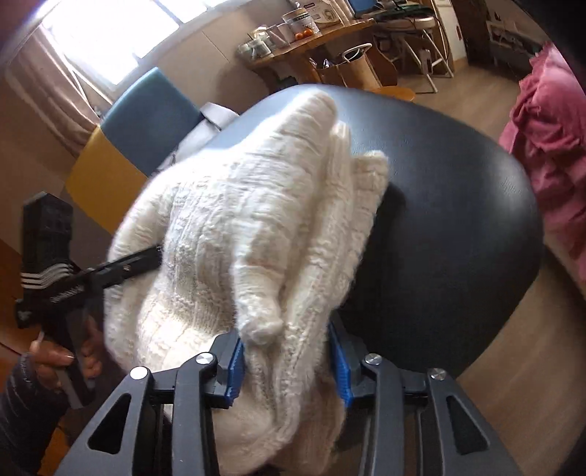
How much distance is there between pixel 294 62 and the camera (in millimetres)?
639

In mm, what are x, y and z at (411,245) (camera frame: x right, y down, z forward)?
(81, -7, 132)

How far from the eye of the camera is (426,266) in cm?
12.2

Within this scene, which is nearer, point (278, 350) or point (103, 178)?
point (278, 350)

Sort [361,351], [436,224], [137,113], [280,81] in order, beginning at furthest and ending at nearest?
[280,81], [137,113], [436,224], [361,351]

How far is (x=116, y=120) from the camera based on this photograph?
66.7 centimetres

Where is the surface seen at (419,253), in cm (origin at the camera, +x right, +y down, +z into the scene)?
(8.4, -0.1, 12.7)

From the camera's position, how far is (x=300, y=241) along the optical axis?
11.1 cm

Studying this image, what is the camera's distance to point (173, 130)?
80.0cm

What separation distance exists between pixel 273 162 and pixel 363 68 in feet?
3.363

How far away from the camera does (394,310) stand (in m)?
0.122

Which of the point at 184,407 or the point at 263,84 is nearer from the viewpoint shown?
the point at 184,407

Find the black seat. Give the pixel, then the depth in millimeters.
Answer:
[458,238], 116 millimeters

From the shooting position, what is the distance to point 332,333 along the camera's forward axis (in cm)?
9.5

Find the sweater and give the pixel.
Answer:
(256,227)

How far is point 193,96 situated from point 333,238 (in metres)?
1.321

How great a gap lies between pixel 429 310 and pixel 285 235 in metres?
0.094

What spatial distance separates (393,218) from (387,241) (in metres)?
0.019

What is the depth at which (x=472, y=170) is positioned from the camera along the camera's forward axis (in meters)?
0.126
